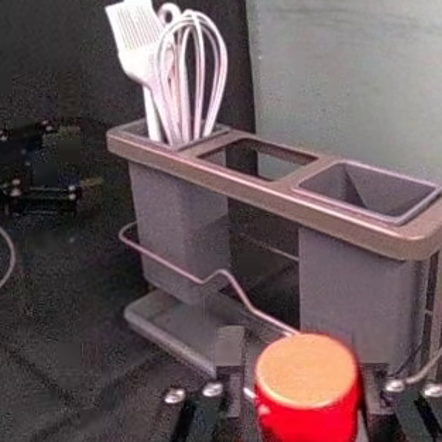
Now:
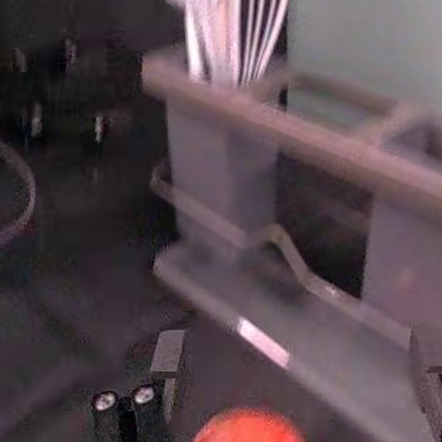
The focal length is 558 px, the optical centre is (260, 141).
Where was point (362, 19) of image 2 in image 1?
[321, 86]
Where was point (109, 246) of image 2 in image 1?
[84, 302]
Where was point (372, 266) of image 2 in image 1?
[302, 291]
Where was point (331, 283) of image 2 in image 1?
[286, 322]
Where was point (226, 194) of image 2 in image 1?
[183, 241]
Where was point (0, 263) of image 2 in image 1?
out of view
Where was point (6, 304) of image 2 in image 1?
out of view
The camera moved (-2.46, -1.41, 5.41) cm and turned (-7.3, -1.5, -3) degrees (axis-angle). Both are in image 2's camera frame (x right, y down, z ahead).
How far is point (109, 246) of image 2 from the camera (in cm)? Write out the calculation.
In image 1: (84, 302)
Lens distortion: small
With the camera's turn undone = (84, 302) rotated by (7.3, 1.5, 3) degrees = (98, 218)
Shift in y = 218 - 246 = -28 px
Pixels from centre = 218 - 141 = 77 px
Depth = (focal length × move down - pixels from centre × move ahead) / shift = (558 × (-1.41) - 77 × 5.41) / (-28) = (-786.78 - 416.57) / (-28) = -1203.35 / (-28) = 43.0 cm
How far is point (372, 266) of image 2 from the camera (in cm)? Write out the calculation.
In image 1: (302, 291)
Lens distortion: small
With the camera's turn undone = (302, 291) rotated by (7.3, 1.5, 3) degrees = (310, 219)
Shift in x = 310 - 372 = -62 px
Pixels from centre = 310 - 260 = 50 px
Depth = (focal length × move right - pixels from centre × move ahead) / shift = (558 × (-2.46) - 50 × 5.41) / (-62) = (-1372.68 - 270.5) / (-62) = -1643.18 / (-62) = 26.5 cm
